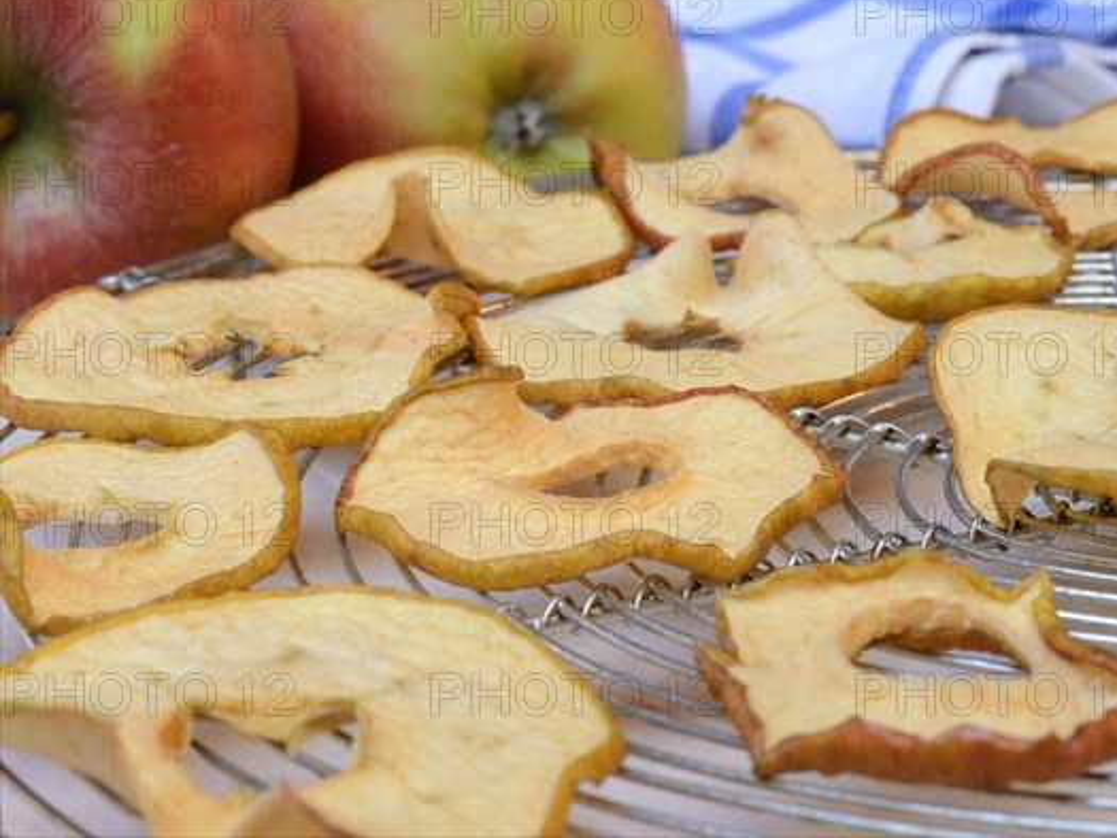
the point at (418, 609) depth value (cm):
31.6
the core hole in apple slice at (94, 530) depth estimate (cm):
36.1
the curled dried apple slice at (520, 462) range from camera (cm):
35.5
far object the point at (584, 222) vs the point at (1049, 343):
point at (584, 222)
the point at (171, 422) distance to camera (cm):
36.6
